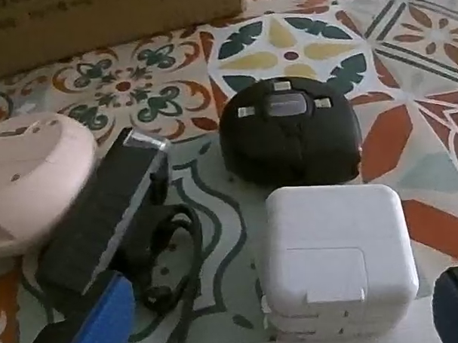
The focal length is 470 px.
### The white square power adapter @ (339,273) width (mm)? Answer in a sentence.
The breadth of the white square power adapter @ (339,273) is about 43 millimeters.

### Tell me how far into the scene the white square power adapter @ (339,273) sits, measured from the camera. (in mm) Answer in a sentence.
Seen from the camera, the white square power adapter @ (339,273) lies at a depth of 125 millimeters.

